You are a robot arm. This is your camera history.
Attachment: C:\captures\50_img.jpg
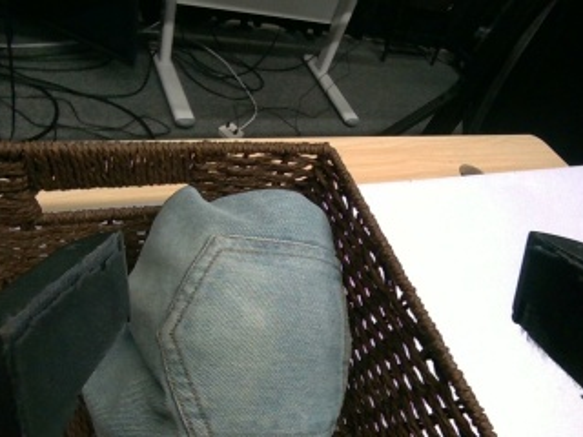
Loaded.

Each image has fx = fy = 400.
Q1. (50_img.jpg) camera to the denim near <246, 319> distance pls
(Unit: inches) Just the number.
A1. 7.1

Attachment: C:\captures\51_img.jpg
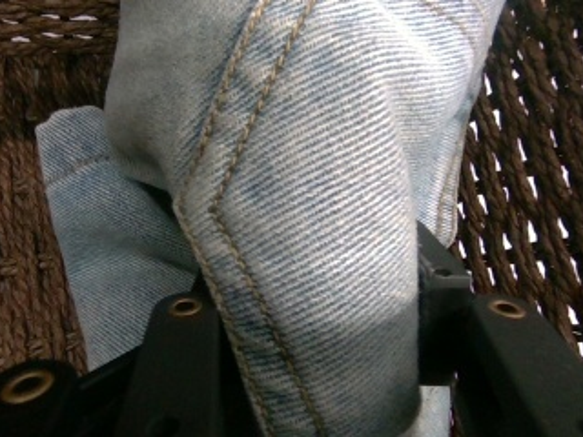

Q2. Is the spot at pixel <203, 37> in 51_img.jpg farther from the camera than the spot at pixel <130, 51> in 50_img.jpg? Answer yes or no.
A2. No.

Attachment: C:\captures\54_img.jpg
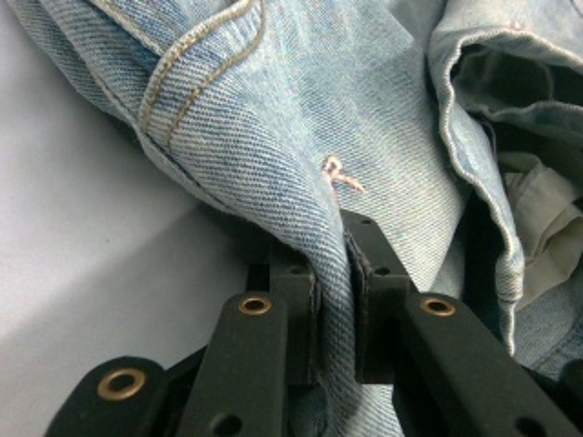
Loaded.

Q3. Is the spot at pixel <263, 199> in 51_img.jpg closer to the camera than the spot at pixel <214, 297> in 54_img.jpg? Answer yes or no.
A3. Yes.

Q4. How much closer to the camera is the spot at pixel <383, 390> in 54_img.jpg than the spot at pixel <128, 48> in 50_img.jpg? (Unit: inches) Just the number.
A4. 48.0

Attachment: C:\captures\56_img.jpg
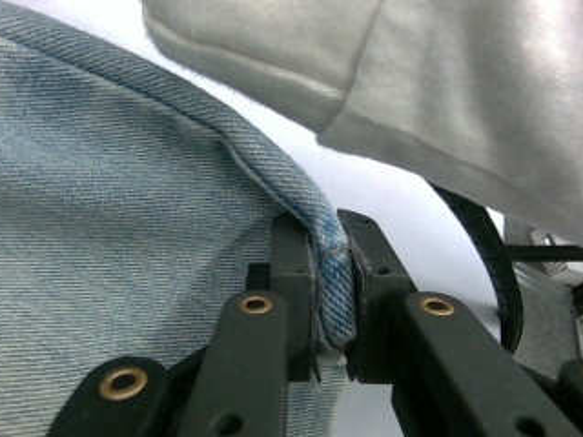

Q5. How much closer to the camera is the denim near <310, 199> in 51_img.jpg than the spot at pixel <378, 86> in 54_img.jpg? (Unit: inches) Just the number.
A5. 2.9

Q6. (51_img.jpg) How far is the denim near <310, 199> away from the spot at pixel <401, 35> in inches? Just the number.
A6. 1.3

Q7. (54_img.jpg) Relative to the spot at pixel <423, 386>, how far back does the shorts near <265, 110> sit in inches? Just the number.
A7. 0.9

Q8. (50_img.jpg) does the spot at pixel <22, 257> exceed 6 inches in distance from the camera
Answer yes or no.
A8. Yes.

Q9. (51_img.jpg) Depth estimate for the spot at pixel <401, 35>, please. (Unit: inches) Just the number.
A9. 2.6

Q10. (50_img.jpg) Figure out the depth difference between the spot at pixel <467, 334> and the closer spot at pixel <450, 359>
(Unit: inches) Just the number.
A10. 6.8

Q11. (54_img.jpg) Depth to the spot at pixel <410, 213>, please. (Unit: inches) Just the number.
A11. 4.9

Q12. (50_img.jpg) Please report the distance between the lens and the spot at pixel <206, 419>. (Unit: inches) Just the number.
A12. 6.6

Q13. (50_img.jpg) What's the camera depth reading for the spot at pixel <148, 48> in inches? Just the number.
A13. 64.0

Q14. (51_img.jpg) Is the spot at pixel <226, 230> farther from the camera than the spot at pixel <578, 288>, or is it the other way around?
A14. spot at pixel <578, 288>

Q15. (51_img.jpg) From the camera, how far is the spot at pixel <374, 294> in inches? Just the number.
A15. 2.7

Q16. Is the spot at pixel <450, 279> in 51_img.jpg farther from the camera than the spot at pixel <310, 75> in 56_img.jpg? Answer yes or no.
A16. No.

